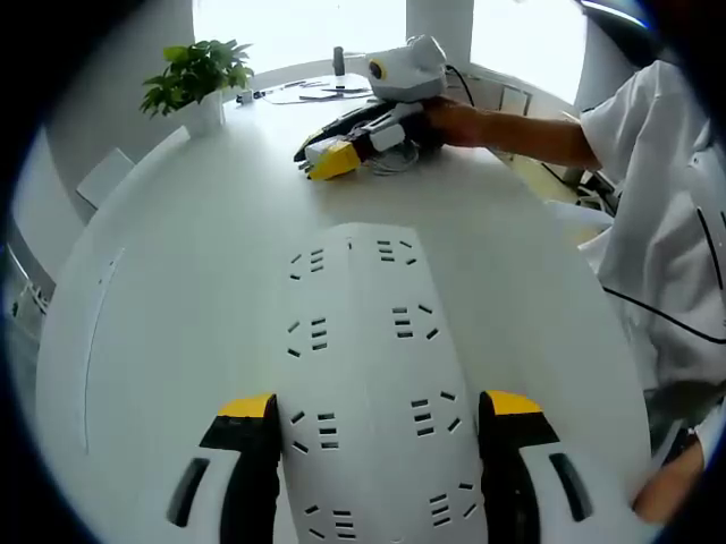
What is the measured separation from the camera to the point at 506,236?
19.1cm

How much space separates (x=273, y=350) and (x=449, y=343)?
0.104m

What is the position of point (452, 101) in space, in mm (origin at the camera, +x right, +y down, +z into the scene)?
(89, -210, 203)

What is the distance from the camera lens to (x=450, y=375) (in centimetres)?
10.4

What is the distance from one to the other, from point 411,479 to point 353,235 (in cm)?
13.2

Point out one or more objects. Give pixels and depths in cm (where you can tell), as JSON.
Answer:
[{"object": "white desk", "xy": [159, 295]}, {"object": "white power strip", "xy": [369, 374], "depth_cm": 9.8}, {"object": "potted plant", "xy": [200, 77]}]

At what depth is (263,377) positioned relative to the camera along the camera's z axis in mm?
127

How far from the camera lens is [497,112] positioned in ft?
0.675

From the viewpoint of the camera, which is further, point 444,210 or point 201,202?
point 201,202

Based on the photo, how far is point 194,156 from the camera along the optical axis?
365 millimetres

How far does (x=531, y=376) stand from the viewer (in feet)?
0.400

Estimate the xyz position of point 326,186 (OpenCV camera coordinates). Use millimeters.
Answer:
(-50, -104, 235)

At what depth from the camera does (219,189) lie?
0.254 meters

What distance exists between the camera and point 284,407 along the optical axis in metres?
0.094

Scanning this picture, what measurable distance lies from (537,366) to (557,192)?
2.270 m

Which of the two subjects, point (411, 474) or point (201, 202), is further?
point (201, 202)

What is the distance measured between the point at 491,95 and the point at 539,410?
2.382 m

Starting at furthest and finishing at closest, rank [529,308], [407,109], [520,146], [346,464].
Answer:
[520,146] → [407,109] → [529,308] → [346,464]
